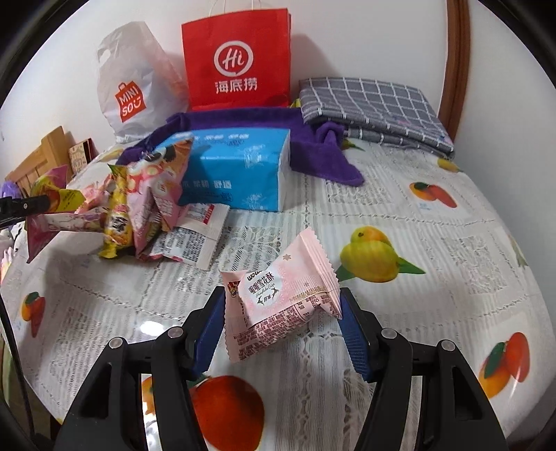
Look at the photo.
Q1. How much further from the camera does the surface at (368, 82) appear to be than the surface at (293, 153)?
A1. 15.5 cm

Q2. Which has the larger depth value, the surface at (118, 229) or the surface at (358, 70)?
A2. the surface at (358, 70)

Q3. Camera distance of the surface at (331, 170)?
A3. 24.6 cm

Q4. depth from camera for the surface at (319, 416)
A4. 8.8 cm

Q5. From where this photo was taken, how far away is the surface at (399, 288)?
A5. 14.5 cm

